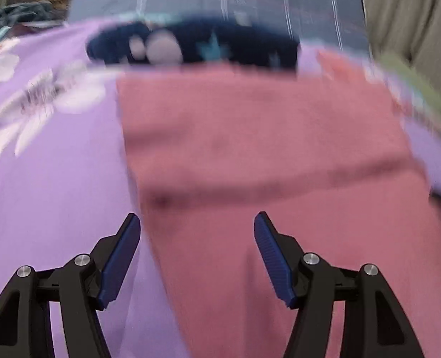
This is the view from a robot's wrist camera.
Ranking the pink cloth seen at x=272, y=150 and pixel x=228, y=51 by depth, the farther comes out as pixel x=228, y=51.
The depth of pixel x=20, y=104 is 21.2 cm.
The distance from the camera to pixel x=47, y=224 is 11.9 cm.
